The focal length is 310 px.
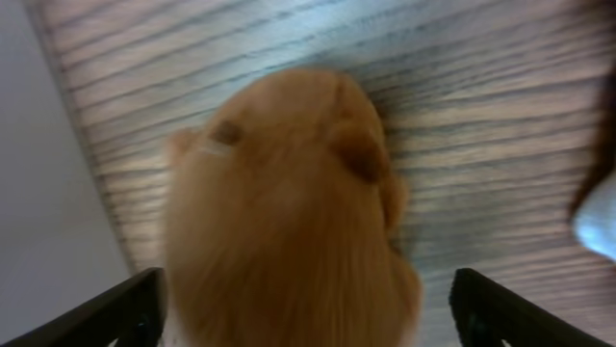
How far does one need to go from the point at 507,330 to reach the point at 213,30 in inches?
5.37

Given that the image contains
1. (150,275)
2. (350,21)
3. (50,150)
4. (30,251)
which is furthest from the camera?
(30,251)

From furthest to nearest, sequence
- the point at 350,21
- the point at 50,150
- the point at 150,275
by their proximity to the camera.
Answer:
the point at 50,150
the point at 350,21
the point at 150,275

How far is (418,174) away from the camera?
0.138 m

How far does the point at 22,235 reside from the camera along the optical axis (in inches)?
6.61

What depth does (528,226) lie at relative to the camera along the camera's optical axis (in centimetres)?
14.1

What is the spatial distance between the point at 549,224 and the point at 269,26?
0.149 metres

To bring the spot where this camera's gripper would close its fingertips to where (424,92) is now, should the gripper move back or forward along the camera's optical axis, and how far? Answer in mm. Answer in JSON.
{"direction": "forward", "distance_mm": 32}

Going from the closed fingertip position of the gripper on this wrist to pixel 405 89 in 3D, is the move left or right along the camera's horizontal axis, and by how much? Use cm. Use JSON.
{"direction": "right", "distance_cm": 4.1}

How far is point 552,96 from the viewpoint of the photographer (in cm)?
12.2

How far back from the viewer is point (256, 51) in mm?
127

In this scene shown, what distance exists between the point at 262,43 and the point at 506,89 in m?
0.100

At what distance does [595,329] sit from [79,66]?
0.275 m

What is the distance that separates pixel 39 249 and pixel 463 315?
20.8 centimetres

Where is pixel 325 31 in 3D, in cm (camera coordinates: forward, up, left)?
(12.3, 5.5, -0.8)

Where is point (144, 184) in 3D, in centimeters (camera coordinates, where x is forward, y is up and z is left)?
(15.3, -0.6, 7.9)

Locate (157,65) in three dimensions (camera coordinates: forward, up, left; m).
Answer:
(0.133, 0.046, 0.063)

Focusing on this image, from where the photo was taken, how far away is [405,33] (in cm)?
12.0

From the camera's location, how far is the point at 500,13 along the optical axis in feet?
0.378

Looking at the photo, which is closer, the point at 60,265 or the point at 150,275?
the point at 150,275

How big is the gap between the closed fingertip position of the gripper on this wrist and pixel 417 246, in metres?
0.077

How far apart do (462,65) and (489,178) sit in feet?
0.166

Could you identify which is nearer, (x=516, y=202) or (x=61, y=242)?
(x=516, y=202)

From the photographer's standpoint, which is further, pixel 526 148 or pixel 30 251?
pixel 30 251

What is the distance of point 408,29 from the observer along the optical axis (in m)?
0.120

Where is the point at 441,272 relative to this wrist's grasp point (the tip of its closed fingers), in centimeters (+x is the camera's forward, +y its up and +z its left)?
(5.8, -1.4, -6.7)

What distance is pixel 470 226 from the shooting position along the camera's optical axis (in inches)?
5.65
